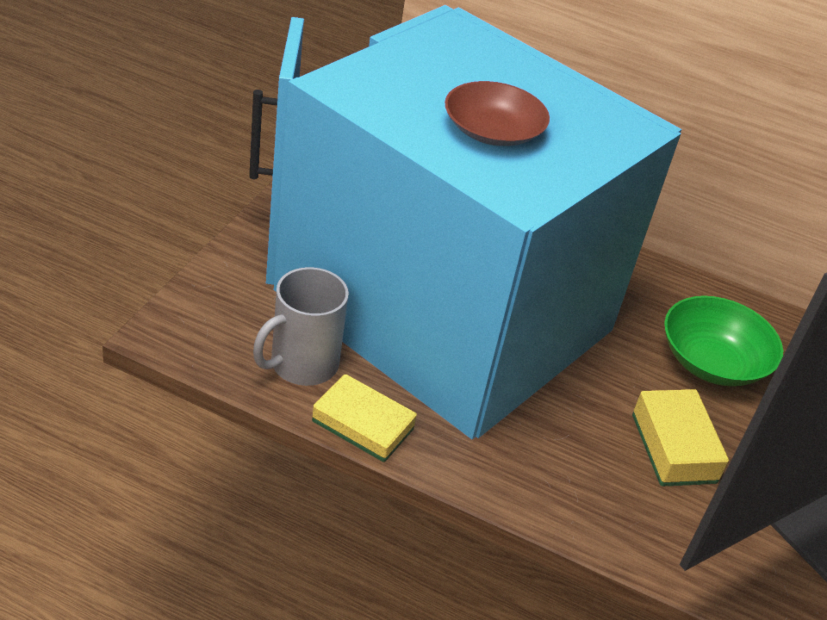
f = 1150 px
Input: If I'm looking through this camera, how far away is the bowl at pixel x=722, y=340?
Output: 140 centimetres
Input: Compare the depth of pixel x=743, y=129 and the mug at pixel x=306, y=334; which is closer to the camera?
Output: The mug at pixel x=306, y=334
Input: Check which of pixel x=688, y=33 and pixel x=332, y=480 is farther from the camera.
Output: Pixel x=332, y=480
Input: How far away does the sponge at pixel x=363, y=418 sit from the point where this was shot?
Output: 120 centimetres
